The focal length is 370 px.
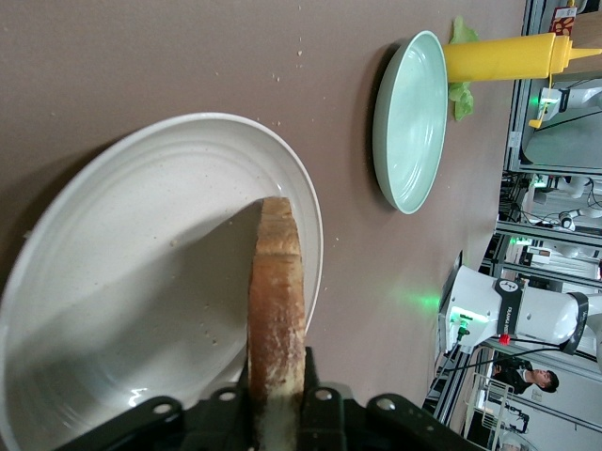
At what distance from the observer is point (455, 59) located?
1.521 ft

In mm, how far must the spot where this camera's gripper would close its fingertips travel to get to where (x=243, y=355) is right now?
85

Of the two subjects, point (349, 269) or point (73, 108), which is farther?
point (349, 269)

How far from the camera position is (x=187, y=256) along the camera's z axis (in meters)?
0.197

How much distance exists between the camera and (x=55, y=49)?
0.455 ft

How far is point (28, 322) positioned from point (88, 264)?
0.104ft

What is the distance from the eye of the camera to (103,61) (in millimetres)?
154

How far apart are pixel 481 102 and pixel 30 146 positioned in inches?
34.25

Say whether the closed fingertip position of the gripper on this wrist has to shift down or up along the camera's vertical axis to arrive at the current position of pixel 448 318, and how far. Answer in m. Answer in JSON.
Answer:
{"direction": "down", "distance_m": 0.142}

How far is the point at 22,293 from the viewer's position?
0.402 feet

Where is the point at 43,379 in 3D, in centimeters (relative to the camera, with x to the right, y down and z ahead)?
(-9.4, 5.4, 13.1)

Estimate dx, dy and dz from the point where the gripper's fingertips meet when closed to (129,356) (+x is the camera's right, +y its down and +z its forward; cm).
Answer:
(-7.5, 0.0, 1.2)

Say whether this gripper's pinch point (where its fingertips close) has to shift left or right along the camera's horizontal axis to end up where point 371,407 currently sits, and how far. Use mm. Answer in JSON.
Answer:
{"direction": "right", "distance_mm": 30}

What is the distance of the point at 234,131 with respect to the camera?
0.641 feet

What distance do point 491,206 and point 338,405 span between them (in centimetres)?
130.1

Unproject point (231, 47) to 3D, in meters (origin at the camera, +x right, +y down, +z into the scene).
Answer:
(-0.041, -0.105, 0.208)

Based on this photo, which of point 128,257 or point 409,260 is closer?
point 128,257

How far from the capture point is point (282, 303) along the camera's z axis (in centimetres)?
11.3

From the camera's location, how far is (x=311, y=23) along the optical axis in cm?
26.3

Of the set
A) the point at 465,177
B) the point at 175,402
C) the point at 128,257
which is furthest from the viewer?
the point at 465,177

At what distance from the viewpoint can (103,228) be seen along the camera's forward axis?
156 mm

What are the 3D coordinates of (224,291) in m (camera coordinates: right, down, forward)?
(-0.049, 0.038, 0.225)

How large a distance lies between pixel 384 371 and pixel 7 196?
0.535m

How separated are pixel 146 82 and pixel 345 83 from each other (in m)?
0.192

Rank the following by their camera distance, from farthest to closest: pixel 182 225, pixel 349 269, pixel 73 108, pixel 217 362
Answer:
1. pixel 349 269
2. pixel 217 362
3. pixel 182 225
4. pixel 73 108

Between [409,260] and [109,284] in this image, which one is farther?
[409,260]

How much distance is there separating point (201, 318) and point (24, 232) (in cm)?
10.1
